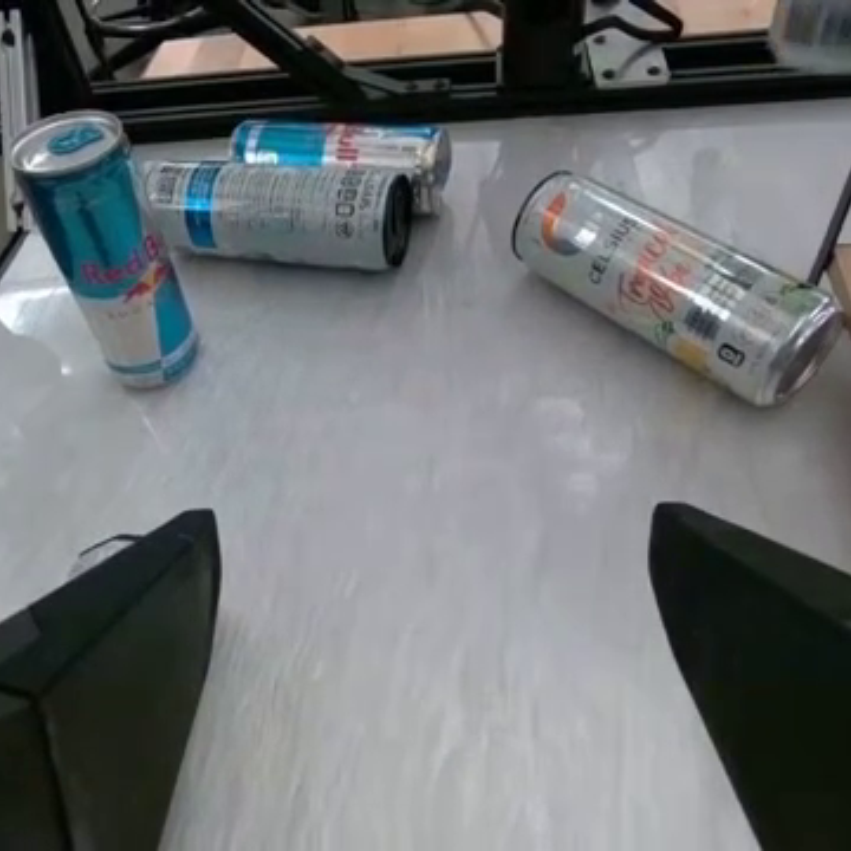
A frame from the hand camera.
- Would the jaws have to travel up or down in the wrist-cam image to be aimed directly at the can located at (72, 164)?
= up
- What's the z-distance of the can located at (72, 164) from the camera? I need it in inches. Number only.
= 12.8
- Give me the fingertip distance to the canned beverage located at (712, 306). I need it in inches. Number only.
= 11.1
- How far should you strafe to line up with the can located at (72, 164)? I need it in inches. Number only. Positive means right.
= -5.3
